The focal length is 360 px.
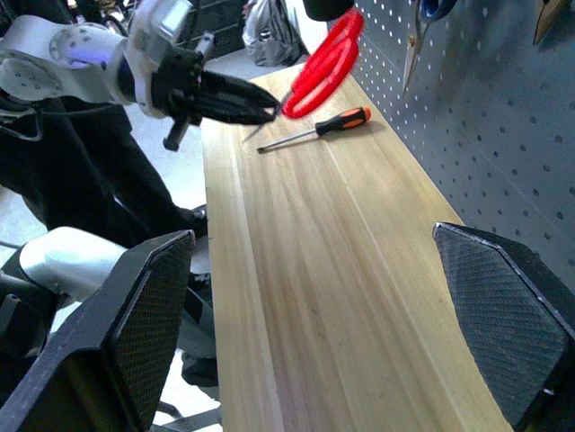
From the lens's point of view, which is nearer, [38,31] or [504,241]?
[504,241]

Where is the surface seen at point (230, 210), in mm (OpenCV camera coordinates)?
(-69, -5, 477)

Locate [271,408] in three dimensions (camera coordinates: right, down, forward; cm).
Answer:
(-0.9, 16.5, 30.0)

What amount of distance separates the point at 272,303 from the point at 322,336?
63 mm

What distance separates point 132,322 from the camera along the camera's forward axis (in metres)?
0.06

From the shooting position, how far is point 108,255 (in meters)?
0.46

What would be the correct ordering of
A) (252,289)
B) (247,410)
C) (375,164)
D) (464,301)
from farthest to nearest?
(375,164)
(252,289)
(247,410)
(464,301)

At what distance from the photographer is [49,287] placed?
0.42m

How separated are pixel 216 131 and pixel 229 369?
1.361 ft

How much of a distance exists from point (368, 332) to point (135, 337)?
0.972 ft

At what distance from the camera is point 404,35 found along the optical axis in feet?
1.30

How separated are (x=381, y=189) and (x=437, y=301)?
0.16 meters

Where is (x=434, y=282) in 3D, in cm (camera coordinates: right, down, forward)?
(14.9, 6.7, 34.7)

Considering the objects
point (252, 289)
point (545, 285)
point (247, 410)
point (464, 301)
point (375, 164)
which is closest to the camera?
point (545, 285)

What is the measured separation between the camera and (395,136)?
0.52 m

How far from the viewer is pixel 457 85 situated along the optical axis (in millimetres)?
334

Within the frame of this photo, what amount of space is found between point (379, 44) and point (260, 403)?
461 millimetres

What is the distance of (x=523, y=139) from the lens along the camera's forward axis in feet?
0.90

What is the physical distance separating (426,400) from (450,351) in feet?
0.15

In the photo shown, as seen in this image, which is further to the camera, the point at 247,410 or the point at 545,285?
the point at 247,410

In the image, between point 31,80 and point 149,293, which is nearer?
point 149,293

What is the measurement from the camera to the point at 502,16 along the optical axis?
0.816 feet

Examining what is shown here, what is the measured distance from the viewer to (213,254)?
43.1cm
